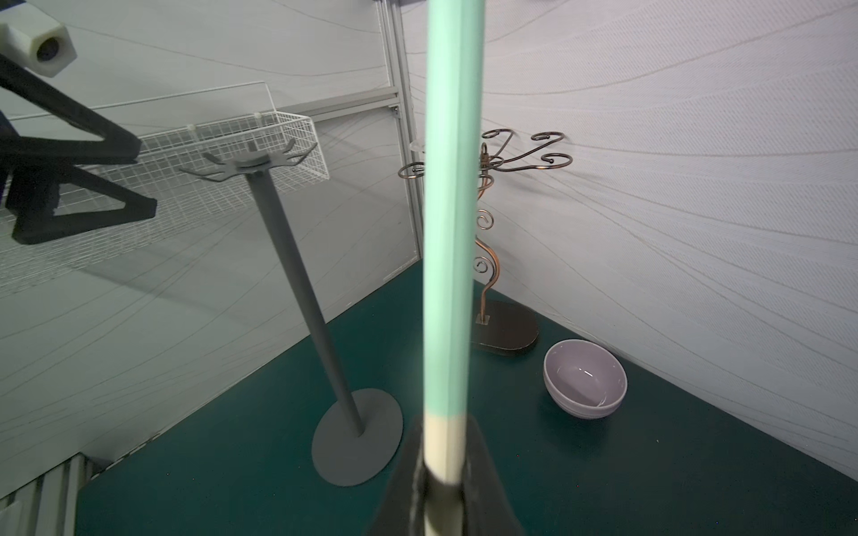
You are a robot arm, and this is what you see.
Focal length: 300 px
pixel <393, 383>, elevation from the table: 0.0 inches
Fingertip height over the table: 14.9 inches
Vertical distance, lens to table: 18.6 inches
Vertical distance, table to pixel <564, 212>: 9.2 inches
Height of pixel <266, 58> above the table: 18.7 inches
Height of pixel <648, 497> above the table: 0.0 inches
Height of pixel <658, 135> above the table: 14.3 inches
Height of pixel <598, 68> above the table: 17.1 inches
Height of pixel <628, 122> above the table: 14.8 inches
